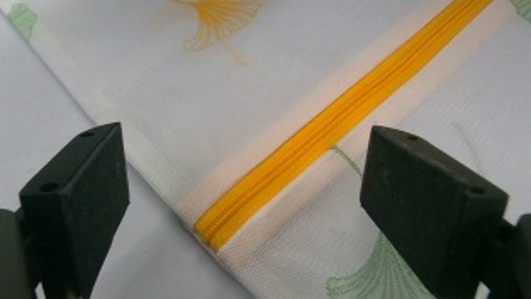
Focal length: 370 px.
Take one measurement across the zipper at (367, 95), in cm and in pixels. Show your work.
Real size ~ 1.3 cm
Edges: (356, 82), (378, 106)
Size in pixels = sqrt((378 - 356)**2 + (106 - 82)**2) = 33 px
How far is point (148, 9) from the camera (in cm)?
17.5
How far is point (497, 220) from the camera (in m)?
0.068
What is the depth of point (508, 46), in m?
0.143
